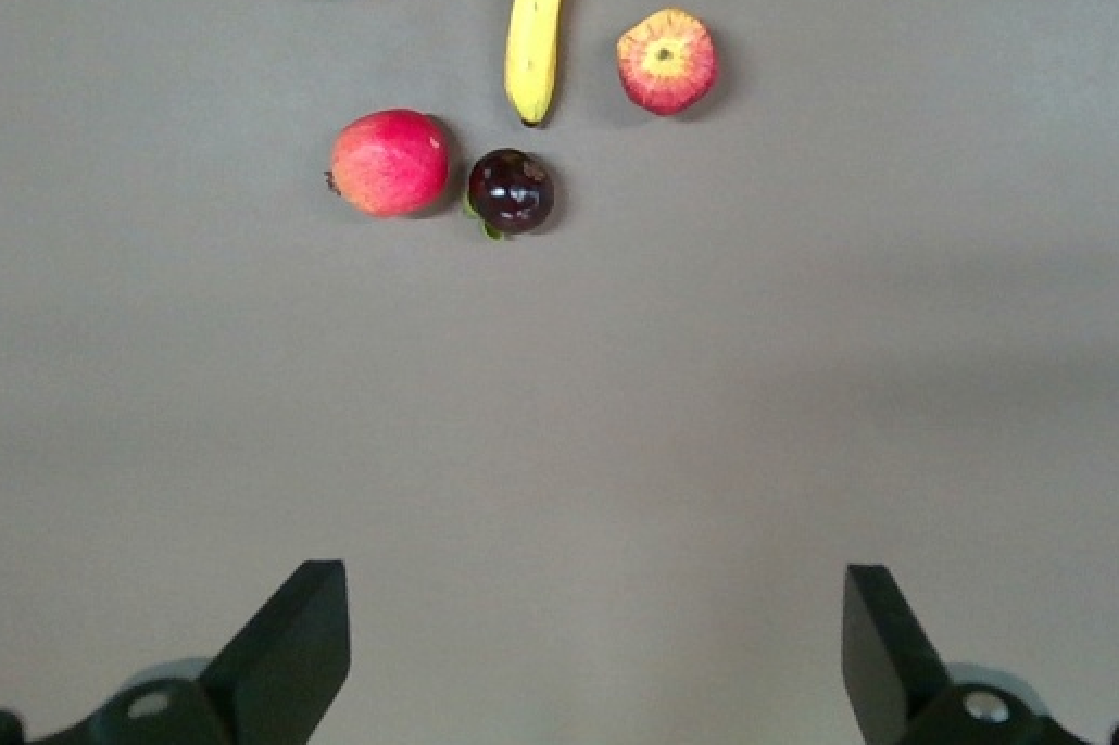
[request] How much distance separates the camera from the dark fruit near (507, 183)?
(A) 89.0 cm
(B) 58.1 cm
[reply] B
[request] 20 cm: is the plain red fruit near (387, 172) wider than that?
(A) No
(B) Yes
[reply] A
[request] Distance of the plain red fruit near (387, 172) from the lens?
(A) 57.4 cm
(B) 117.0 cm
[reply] A
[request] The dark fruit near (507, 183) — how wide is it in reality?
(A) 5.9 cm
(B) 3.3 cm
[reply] A
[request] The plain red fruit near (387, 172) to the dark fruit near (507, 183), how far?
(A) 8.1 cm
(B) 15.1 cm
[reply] A
